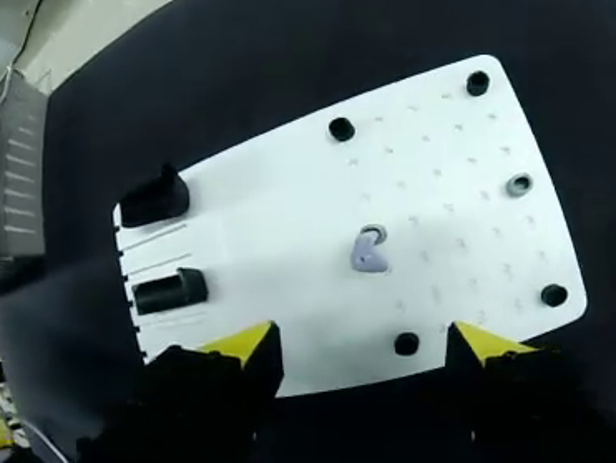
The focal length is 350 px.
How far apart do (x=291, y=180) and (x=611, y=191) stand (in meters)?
0.189

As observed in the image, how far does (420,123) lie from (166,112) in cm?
19.6

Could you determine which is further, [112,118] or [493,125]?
[112,118]

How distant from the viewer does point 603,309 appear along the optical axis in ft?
0.455

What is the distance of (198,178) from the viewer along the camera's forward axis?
0.761 feet

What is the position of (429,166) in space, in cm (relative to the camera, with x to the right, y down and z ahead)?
(6.4, -3.5, 17.8)

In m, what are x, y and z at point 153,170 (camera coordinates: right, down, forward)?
(-0.123, -0.045, 0.254)

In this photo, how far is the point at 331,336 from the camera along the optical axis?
19.2cm

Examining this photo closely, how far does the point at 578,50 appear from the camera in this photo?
149mm

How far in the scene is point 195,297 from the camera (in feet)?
0.687

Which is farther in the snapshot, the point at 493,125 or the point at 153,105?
the point at 153,105

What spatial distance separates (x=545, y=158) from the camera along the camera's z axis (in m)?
0.157

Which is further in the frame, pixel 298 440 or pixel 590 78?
pixel 298 440

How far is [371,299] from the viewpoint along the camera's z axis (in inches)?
7.27

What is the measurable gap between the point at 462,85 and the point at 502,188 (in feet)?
0.211

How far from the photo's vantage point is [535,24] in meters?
0.160

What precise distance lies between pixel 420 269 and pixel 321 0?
0.198 meters
